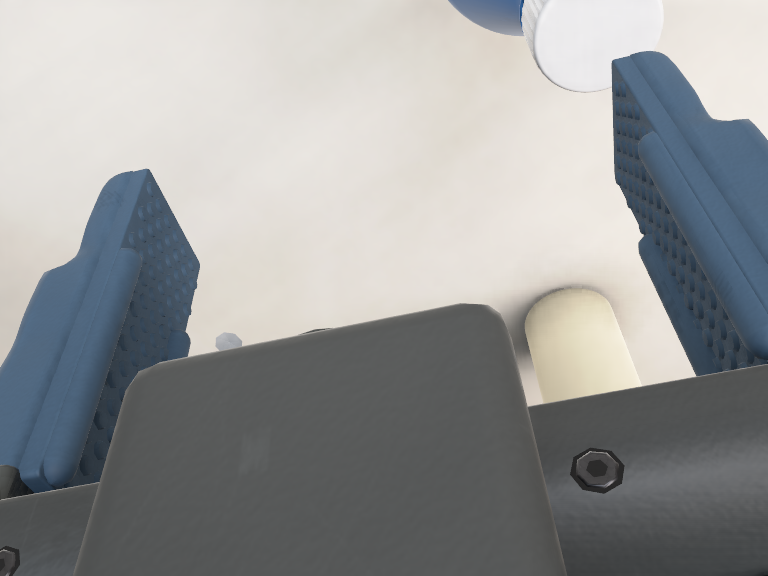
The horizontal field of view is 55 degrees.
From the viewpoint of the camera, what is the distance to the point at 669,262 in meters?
0.13

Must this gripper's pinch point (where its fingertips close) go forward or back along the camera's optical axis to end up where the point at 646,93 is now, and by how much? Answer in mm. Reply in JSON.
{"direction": "back", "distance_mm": 27}

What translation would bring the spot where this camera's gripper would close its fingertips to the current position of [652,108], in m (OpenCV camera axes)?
(0.046, -0.006, -0.031)

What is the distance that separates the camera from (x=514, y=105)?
435mm

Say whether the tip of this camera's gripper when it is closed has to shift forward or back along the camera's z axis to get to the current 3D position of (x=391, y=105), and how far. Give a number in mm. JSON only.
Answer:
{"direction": "forward", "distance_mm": 275}

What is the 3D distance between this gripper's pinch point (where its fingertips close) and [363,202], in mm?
323

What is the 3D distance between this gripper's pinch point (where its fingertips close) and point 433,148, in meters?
0.30

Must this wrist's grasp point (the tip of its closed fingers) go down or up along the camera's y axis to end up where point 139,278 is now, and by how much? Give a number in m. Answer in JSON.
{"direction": "down", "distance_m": 0.023}

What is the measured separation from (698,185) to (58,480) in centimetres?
10.0

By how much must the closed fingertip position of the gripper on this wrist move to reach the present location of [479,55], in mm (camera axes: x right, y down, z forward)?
(53, -106, 257)

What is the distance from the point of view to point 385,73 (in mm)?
418

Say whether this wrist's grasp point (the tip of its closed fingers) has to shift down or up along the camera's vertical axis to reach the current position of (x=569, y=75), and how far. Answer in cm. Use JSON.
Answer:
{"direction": "up", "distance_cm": 2.9}

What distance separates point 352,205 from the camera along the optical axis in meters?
0.48

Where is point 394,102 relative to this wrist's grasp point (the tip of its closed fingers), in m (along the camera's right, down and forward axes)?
(0.006, -0.084, 0.274)

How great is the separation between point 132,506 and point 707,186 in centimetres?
9.2

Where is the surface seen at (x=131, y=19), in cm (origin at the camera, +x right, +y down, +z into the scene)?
(-13.5, -14.4, 39.2)

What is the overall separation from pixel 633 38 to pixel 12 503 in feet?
0.54

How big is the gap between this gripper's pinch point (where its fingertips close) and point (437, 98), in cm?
28.8

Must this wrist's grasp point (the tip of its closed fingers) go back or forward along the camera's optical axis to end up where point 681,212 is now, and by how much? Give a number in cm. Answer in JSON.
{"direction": "back", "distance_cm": 4.9}

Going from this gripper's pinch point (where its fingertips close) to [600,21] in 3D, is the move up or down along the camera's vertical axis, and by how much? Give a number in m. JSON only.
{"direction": "up", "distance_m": 0.039}
